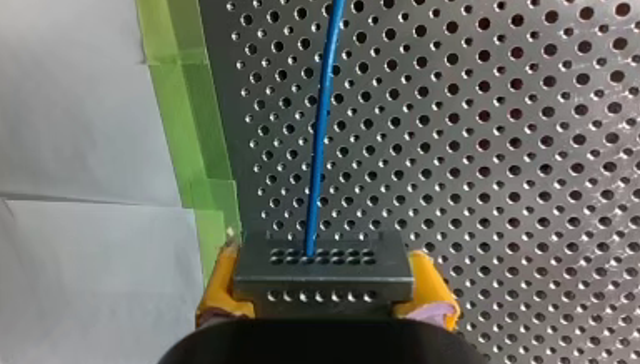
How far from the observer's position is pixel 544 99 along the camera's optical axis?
1.103 feet

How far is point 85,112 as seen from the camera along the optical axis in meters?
0.42

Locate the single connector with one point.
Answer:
[322,269]

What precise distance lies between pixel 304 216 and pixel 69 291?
27.3 centimetres

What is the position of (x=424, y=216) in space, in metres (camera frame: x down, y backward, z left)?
(0.026, -0.383, -0.079)

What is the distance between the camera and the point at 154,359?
0.51m

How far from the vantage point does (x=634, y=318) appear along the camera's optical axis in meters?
0.37

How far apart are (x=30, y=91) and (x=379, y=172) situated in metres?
0.30

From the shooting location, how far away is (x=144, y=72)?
394 mm

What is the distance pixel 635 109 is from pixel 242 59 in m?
0.27

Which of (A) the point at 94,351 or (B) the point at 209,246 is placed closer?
(B) the point at 209,246

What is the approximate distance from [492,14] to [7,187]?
45.1 cm

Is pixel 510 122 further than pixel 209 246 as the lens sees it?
No

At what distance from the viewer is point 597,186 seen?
0.35 meters

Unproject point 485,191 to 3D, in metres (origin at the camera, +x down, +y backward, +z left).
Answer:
(0.007, -0.366, -0.120)

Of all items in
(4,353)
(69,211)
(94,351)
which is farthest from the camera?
(4,353)

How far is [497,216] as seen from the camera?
37.1 centimetres

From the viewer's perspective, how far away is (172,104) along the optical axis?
397mm
